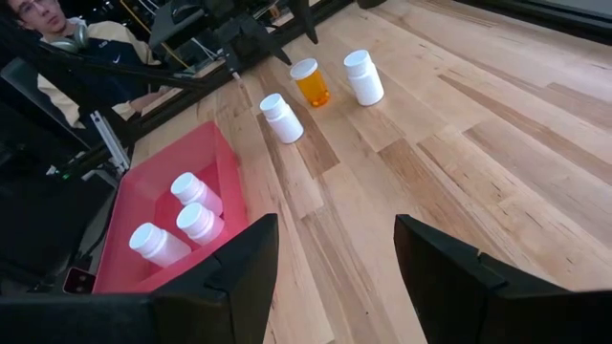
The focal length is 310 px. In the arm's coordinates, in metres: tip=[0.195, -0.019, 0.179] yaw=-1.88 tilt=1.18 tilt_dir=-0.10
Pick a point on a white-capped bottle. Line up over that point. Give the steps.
White-capped bottle: pixel (192, 191)
Where the gripper would land: below the picture
Offset right in the picture: about -0.246 m
Offset up in the picture: about 0.203 m
Picture right, in the arm's axes = (cos(yaw), sin(yaw)) = (cos(-1.88), sin(-1.88)) = (-0.304, -0.953)
Picture up, in the arm's axes = (-sin(yaw), cos(yaw)) = (0.953, -0.304)
Move = offset right * picture right + offset up * picture up = -0.246 * (-0.304, -0.953) + 0.203 * (0.953, -0.304) = (0.268, 0.173) m
New position = tip + move = (0.195, -0.019) + (0.268, 0.173) = (0.463, 0.154) m
Distance to move = sqrt(0.268^2 + 0.173^2) = 0.319 m
Lined up before the move (within 0.02 m)? 0.319 >= 0.02, so no
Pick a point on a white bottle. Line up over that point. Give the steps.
White bottle: pixel (361, 72)
Where the gripper would land: below the picture
Offset right in the picture: about -0.002 m
Offset up in the picture: about 0.328 m
Picture right, in the arm's axes = (cos(yaw), sin(yaw)) = (cos(-1.88), sin(-1.88)) = (-0.304, -0.953)
Picture up, in the arm's axes = (-sin(yaw), cos(yaw)) = (0.953, -0.304)
Move = offset right * picture right + offset up * picture up = -0.002 * (-0.304, -0.953) + 0.328 * (0.953, -0.304) = (0.313, -0.098) m
New position = tip + move = (0.195, -0.019) + (0.313, -0.098) = (0.508, -0.117) m
Distance to move = sqrt(0.313^2 + (-0.098)^2) = 0.328 m
Lined up before the move (within 0.02 m)? 0.328 >= 0.02, so no
